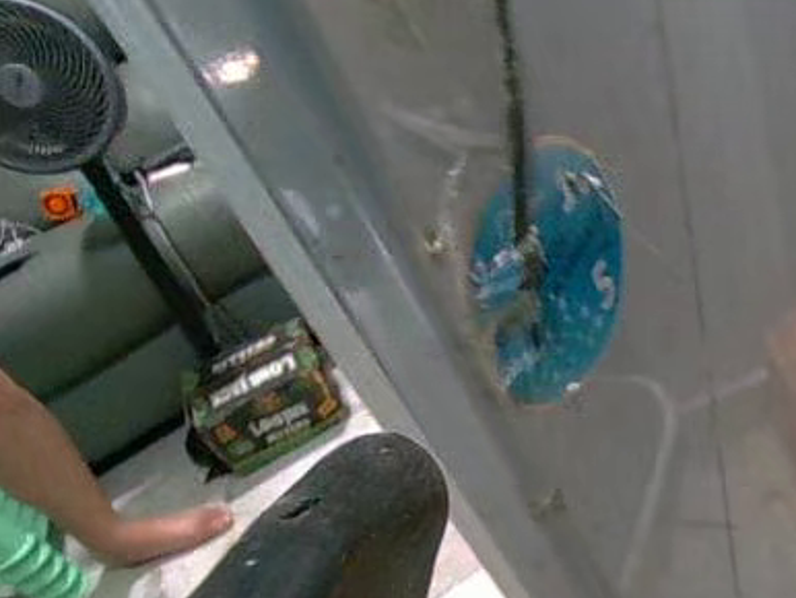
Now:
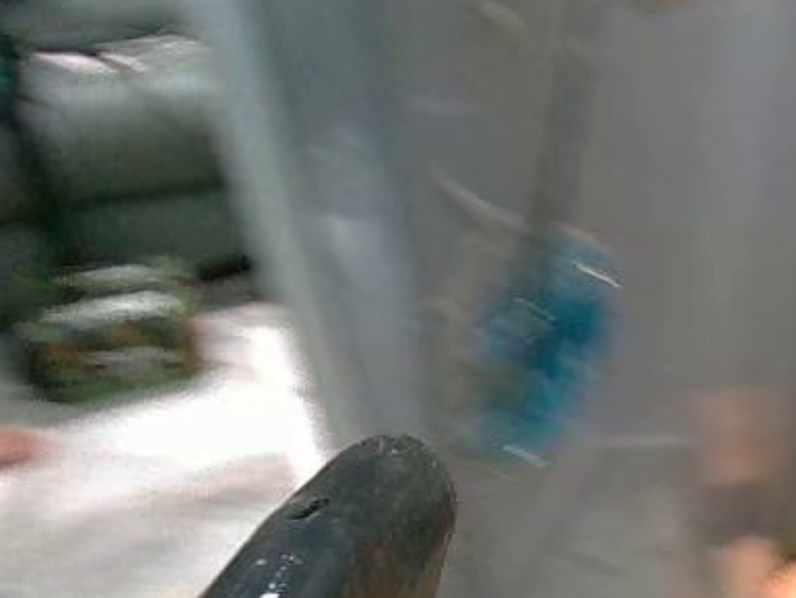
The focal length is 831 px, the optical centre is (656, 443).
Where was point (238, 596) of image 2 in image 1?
on the gripper
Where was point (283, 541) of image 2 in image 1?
on the gripper
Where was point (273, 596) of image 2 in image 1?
on the gripper
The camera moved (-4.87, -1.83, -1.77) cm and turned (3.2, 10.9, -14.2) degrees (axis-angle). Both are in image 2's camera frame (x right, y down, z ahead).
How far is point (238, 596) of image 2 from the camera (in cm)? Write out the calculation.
In image 1: it moves with the camera, so can't triangulate
Depth by eye ≈ 6.5 cm
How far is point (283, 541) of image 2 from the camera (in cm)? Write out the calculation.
In image 1: it moves with the camera, so can't triangulate
Depth by eye ≈ 7.2 cm
